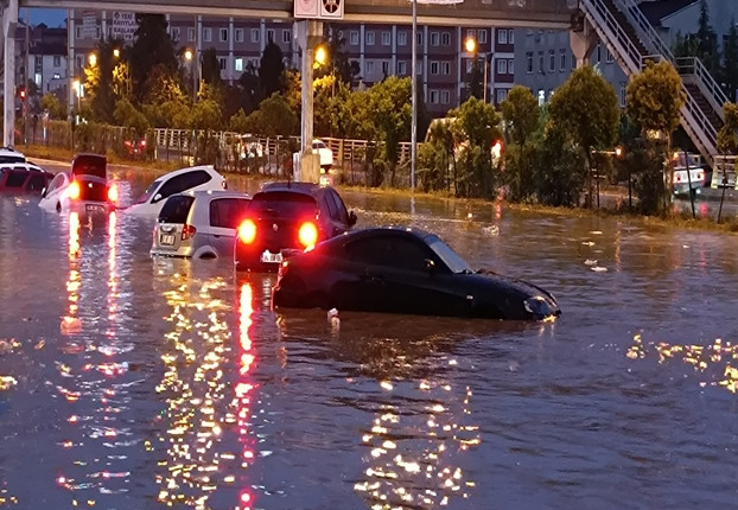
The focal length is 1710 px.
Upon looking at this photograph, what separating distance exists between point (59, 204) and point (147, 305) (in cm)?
2265

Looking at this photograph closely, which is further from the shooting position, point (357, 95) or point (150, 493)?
point (357, 95)

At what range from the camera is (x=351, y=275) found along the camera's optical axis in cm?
2094

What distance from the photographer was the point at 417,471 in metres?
11.7

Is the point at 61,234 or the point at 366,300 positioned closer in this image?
the point at 366,300

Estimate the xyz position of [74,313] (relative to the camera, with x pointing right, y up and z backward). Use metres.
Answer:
(-3.67, -0.73, -21.14)

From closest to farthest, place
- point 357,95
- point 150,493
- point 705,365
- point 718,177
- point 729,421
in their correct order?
point 150,493 → point 729,421 → point 705,365 → point 718,177 → point 357,95

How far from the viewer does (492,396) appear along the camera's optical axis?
49.5ft

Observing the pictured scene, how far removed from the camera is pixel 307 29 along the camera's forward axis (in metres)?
62.6

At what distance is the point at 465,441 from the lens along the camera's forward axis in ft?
42.2

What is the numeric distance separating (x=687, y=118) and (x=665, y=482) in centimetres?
4988

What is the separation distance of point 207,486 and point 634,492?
9.11 feet

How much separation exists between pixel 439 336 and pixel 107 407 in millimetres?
5817

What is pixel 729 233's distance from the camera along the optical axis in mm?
40301

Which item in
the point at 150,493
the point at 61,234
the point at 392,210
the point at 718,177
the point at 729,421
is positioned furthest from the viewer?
the point at 718,177

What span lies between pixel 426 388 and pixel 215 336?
4.14 metres

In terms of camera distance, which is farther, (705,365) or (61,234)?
(61,234)

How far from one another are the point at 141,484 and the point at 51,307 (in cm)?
1105

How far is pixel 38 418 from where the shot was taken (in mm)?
13545

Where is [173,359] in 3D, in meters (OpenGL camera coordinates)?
(-1.95, -1.05, -17.06)

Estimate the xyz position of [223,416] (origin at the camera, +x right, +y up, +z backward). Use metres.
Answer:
(-1.17, -1.31, -13.77)

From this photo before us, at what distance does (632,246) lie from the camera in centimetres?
3562

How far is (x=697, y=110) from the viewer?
60.5 m
